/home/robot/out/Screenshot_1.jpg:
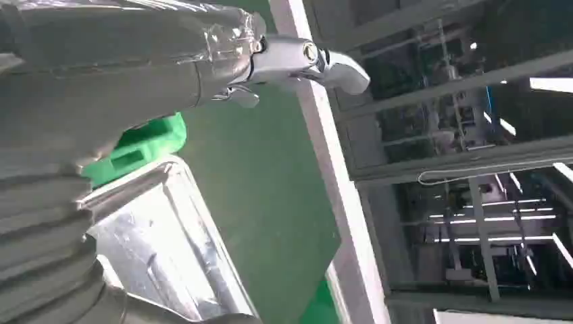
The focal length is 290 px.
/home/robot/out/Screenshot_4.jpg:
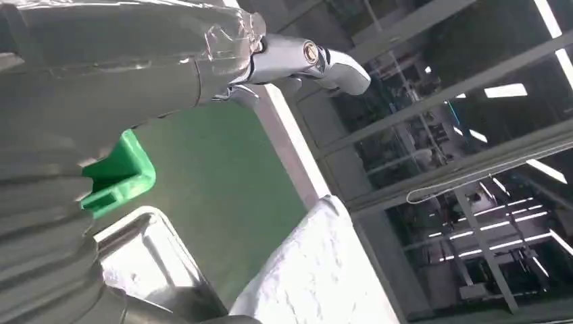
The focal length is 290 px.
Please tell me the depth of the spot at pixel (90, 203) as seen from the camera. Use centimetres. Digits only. 21
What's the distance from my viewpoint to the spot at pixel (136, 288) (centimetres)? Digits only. 25
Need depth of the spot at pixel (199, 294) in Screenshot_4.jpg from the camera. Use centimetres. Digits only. 28
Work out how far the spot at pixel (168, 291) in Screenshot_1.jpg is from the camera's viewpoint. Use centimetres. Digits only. 26
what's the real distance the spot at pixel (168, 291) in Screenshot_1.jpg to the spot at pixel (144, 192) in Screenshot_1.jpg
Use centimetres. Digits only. 9
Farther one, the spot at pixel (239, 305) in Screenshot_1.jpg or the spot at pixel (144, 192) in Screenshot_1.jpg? spot at pixel (239, 305) in Screenshot_1.jpg
